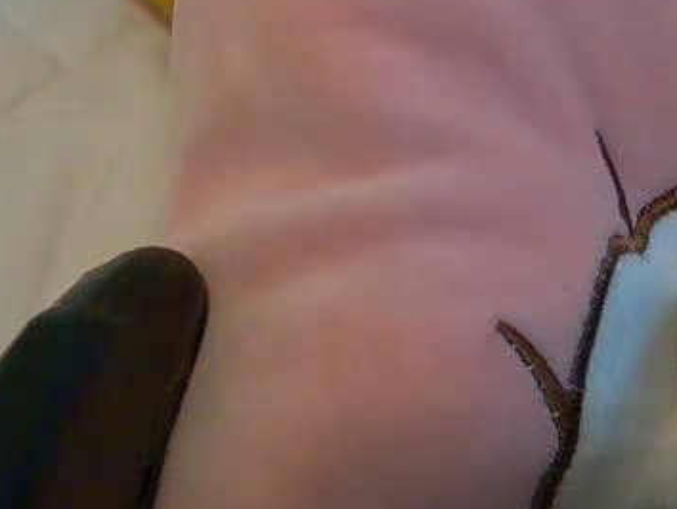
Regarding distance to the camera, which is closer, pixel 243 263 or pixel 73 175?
pixel 243 263

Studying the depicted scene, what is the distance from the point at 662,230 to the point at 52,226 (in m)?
0.160

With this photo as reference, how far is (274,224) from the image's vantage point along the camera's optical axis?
0.338 ft

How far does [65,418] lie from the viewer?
69 millimetres

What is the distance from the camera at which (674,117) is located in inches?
4.03

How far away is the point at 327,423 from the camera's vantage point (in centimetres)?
8.8

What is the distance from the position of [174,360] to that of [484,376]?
0.037 metres

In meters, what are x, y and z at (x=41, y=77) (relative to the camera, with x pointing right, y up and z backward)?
(-0.088, 0.052, -0.232)

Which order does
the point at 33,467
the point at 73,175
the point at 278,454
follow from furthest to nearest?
the point at 73,175, the point at 278,454, the point at 33,467

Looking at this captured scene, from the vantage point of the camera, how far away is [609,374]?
9.3 centimetres

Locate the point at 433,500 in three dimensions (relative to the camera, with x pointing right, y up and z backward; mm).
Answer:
(10, -26, -84)

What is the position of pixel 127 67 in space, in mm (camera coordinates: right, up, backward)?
(-64, 57, -237)

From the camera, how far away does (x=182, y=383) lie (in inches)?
3.79

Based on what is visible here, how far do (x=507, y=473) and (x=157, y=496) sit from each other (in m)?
0.039

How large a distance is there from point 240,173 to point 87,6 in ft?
0.542

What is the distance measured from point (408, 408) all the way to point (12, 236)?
0.502ft

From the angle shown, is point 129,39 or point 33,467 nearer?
point 33,467

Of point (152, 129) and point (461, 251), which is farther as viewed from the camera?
point (152, 129)

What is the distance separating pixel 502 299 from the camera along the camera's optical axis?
0.093 meters

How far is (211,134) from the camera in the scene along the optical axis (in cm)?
11.7

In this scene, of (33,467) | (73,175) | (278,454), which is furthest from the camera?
(73,175)

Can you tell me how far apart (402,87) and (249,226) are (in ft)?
0.091

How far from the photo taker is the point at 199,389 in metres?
0.097
